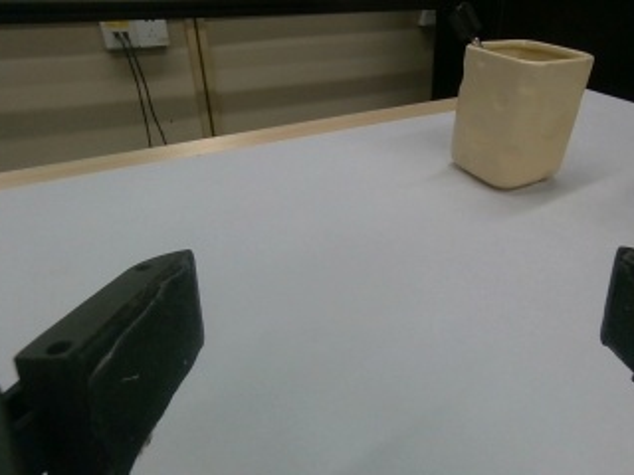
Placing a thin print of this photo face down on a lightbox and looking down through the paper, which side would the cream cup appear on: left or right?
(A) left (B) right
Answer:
(A) left
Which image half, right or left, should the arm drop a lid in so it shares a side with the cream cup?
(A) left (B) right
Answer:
(B) right
